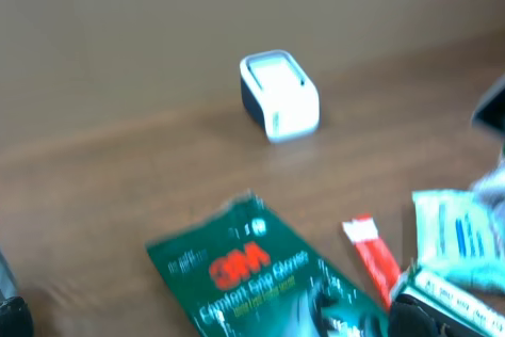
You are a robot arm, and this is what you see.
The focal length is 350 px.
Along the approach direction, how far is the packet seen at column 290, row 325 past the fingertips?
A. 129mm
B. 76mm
A
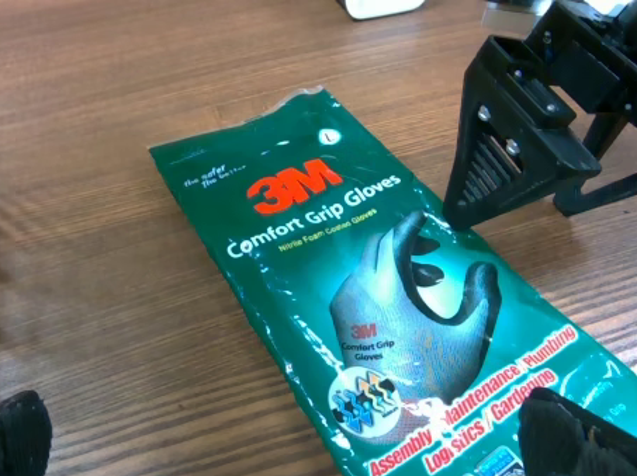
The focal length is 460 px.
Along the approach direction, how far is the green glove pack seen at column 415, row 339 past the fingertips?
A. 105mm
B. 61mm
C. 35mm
A
